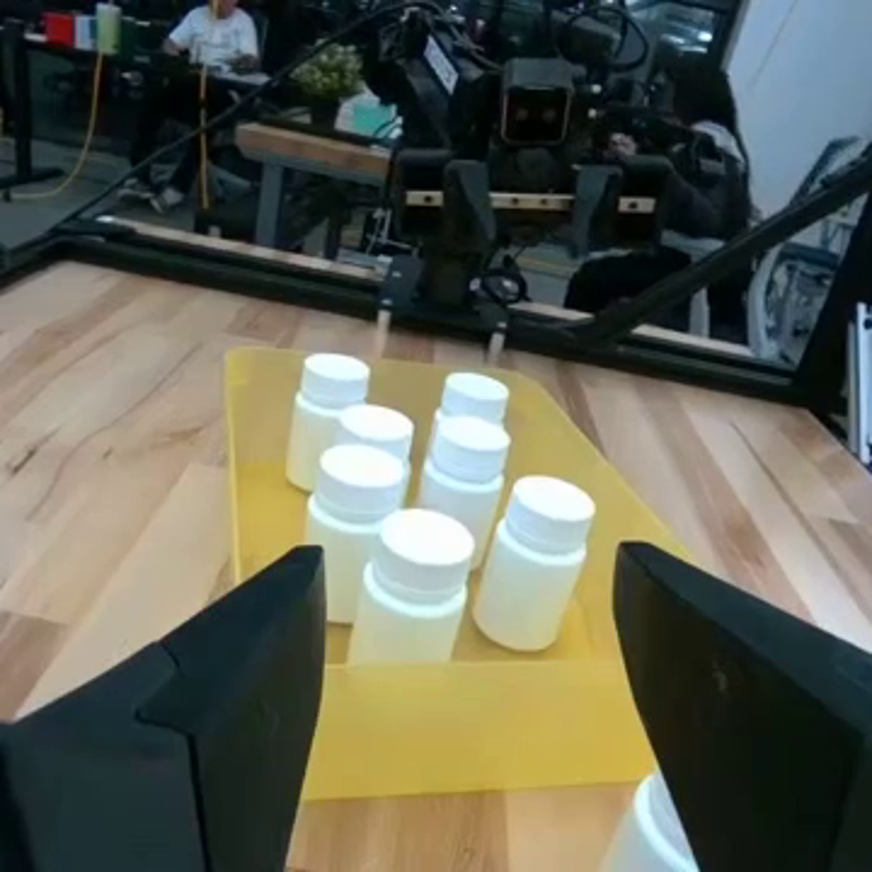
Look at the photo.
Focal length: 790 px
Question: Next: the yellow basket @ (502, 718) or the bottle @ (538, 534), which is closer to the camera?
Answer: the yellow basket

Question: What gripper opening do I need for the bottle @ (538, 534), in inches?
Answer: 1.5in

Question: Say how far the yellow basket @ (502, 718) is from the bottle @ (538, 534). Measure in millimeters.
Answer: 89mm

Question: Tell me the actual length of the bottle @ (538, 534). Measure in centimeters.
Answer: 7.6cm

